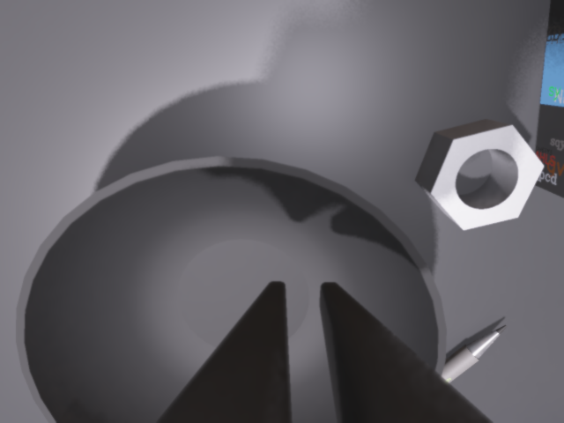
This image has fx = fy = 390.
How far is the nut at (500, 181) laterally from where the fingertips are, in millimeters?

86mm to the right

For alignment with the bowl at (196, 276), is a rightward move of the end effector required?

no

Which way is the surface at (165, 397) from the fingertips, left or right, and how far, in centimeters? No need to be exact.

6cm to the left

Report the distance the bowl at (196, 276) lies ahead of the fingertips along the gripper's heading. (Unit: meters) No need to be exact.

0.05m

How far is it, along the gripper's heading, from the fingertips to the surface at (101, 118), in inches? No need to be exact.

2in

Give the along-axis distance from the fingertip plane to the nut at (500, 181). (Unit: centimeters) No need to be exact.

4cm

